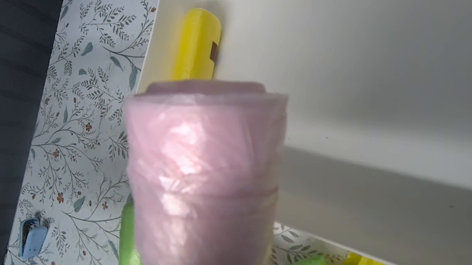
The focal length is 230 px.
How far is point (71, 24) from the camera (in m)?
0.438
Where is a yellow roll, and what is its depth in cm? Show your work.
Pixel: (200, 33)
Endpoints: (179, 42), (217, 51)
Apparent span = √((217 − 179)² + (51 − 42)²) = 39 px
True span ≈ 4.3 cm
Depth = focal length × true span ÷ apparent span = 230 × 4.3 ÷ 39 = 25.4 cm
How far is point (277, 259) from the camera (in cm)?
24.1
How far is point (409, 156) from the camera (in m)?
0.197
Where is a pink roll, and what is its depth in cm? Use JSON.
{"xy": [205, 129], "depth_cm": 5.5}
